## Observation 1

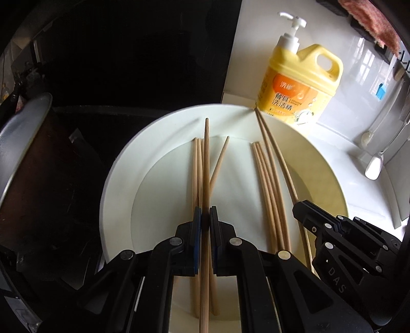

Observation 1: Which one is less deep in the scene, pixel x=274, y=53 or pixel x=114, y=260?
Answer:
Pixel x=114, y=260 is nearer the lens.
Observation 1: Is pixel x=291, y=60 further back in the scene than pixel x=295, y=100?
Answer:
no
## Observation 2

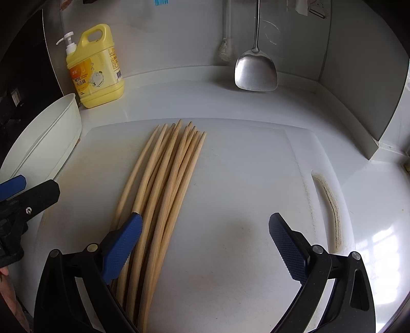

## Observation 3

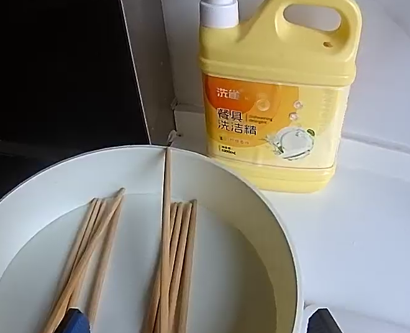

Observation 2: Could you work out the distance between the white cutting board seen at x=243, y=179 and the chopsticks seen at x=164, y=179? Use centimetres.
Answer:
Best guess: 7.8 centimetres.
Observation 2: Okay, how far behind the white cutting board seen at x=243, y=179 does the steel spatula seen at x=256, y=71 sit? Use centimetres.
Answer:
The gap is 11.3 centimetres.
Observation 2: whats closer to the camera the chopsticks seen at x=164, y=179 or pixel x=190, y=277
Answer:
Pixel x=190, y=277 sits closer.
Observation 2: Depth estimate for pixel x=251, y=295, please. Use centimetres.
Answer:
Maybe 9.1 centimetres.
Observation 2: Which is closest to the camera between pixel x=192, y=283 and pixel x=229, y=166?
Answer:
Pixel x=192, y=283 sits closer.
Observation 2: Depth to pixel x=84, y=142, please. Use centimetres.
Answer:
The depth is 20.9 centimetres.
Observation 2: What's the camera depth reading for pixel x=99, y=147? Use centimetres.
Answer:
Somewhere near 19.6 centimetres.
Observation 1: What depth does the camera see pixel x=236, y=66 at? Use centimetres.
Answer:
27.2 centimetres, roughly.
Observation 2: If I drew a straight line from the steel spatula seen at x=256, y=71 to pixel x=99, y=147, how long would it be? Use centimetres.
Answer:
About 32.5 centimetres.
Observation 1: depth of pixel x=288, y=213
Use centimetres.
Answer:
Its depth is about 19.2 centimetres.
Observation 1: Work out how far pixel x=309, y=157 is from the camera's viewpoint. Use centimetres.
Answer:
Maybe 20.5 centimetres.
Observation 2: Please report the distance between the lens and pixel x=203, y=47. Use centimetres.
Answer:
29.2 centimetres.
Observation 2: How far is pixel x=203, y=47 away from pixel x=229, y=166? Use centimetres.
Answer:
About 32.9 centimetres, straight-line.
